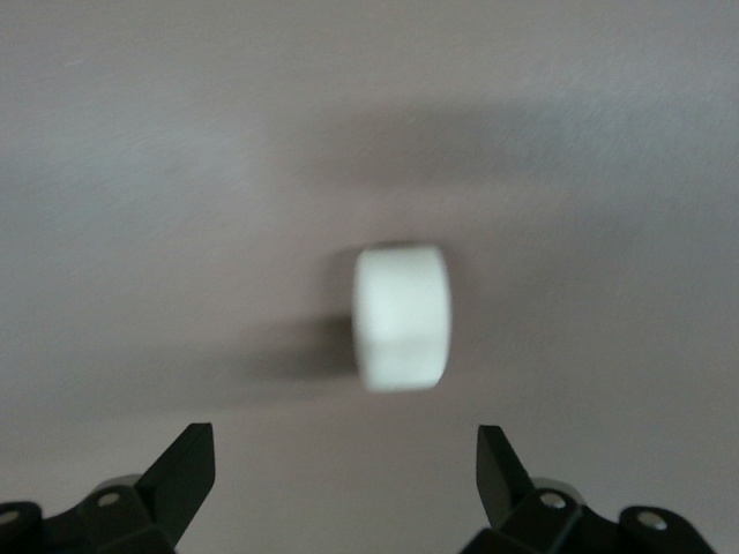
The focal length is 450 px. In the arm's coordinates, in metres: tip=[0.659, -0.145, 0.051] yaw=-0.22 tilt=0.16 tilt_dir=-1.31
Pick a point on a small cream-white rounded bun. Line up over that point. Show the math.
Small cream-white rounded bun: pixel (401, 317)
Spot straight below the gripper: (343, 383)
Offset right in the image ≈ 0.022 m
Offset up in the image ≈ 0.046 m
Image right, in the arm's axes = (cos(yaw), sin(yaw)) = (cos(-0.22), sin(-0.22)) = (0.976, -0.218)
Image up, in the arm's axes = (-sin(yaw), cos(yaw)) = (0.218, 0.976)
Move = offset right × image right + offset up × image up = 0.022 × (0.976, -0.218) + 0.046 × (0.218, 0.976) = (0.032, 0.040) m
Goal = tip + move = (0.659, -0.145) + (0.032, 0.040) = (0.691, -0.105) m
Distance to move = √(0.032² + 0.040²) = 0.051 m
Lined up before moving (within 0.02 m)? 0.051 ≥ 0.02, so no
